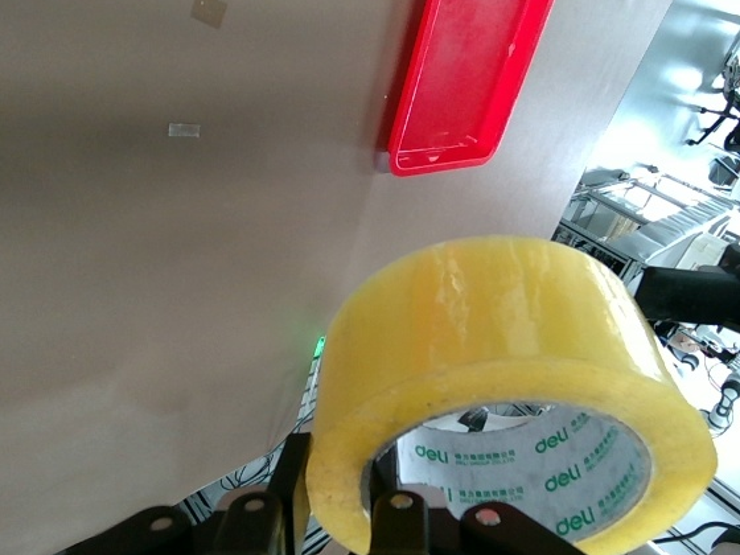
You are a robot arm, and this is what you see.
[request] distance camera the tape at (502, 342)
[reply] 11.3 centimetres
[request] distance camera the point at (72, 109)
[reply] 41.6 centimetres
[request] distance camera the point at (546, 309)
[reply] 11.9 centimetres
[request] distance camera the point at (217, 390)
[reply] 75.7 centimetres
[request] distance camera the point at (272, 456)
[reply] 99.7 centimetres
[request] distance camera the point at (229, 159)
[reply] 54.8 centimetres
